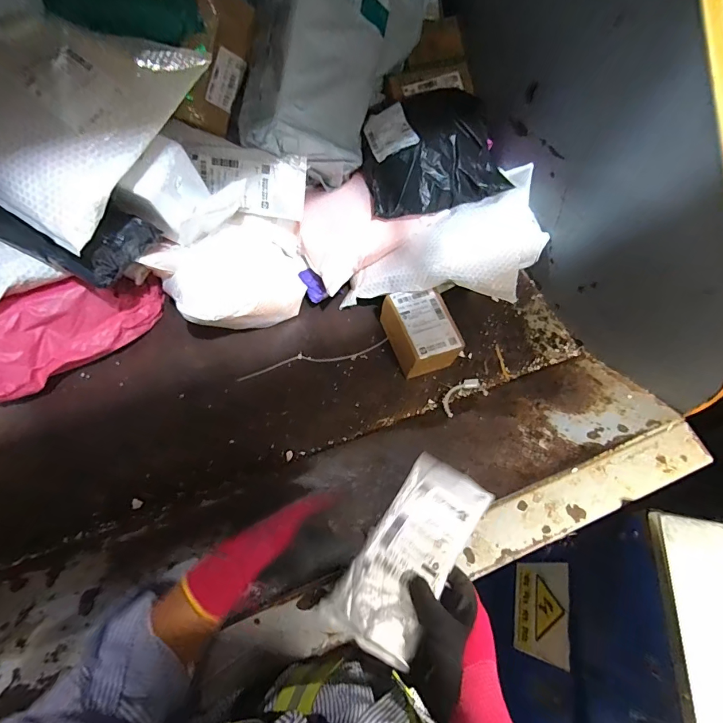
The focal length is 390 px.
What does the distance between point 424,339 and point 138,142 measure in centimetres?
45.3

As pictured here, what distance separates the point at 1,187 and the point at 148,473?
40.1 cm

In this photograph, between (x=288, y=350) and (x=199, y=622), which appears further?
(x=288, y=350)

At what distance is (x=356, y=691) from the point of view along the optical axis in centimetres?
37.4

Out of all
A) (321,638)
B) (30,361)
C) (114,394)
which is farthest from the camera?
(114,394)

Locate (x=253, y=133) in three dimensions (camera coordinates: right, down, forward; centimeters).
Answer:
(-16.3, -34.2, 58.8)

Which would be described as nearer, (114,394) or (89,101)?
(89,101)

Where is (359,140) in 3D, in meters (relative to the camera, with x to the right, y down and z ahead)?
(-0.004, -0.387, 0.684)

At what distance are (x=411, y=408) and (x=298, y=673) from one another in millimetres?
388

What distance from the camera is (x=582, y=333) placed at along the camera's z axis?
0.736 m

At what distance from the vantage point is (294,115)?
566 mm

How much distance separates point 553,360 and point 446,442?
0.291 meters

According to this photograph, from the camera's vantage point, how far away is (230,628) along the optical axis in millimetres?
424

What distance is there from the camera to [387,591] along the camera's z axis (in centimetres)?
41.8

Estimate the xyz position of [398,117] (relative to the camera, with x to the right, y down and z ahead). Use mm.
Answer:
(61, -403, 645)

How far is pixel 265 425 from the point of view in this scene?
2.067ft

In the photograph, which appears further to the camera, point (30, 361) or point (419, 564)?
point (30, 361)

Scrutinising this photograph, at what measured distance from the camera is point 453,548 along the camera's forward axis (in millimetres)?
441

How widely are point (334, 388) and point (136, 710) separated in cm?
44.7

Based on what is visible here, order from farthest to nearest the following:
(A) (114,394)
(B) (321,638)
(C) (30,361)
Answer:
(A) (114,394) > (C) (30,361) > (B) (321,638)

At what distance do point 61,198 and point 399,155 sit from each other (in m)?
0.464

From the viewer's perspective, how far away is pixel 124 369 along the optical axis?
2.123 ft

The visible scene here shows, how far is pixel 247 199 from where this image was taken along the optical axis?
2.054ft
